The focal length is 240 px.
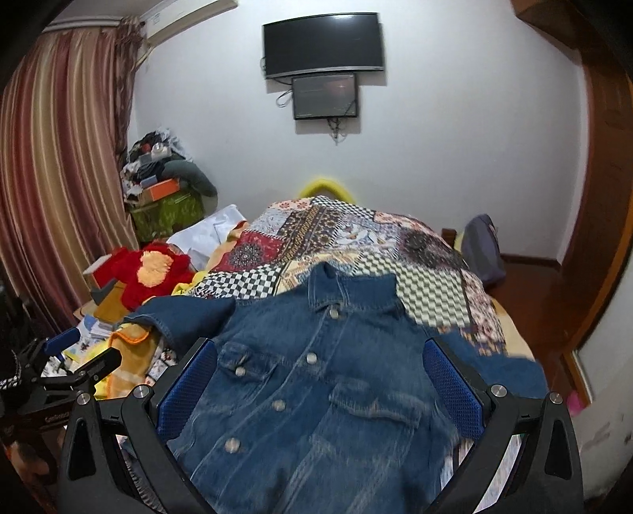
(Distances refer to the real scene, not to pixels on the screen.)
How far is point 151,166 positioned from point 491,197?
94.54 inches

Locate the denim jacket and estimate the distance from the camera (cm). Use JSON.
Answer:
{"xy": [317, 388], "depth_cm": 33.2}

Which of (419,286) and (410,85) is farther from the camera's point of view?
(410,85)

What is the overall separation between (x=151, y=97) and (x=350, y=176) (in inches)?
74.43

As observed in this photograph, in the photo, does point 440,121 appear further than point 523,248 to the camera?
No

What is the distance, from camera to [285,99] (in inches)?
51.14

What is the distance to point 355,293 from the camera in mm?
466

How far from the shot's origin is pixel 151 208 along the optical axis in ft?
4.449

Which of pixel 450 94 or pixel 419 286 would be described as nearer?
pixel 419 286

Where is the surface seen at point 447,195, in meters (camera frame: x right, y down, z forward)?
(0.861, -0.484, 1.431)

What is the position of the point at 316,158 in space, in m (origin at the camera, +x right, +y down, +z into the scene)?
(-0.025, -0.713, 1.495)

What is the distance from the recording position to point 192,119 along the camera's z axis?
1439 millimetres

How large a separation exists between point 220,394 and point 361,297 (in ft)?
1.012

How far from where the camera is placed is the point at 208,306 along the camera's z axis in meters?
0.492

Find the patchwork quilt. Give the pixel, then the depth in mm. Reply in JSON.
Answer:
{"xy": [427, 285], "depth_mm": 530}

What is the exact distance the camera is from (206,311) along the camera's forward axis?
48.0 cm

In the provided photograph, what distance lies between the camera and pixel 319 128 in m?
1.381

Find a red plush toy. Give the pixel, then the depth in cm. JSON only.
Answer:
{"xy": [150, 273], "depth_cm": 63.8}

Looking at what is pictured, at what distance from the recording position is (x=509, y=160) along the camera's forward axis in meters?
1.168

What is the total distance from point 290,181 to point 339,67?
86.1 cm
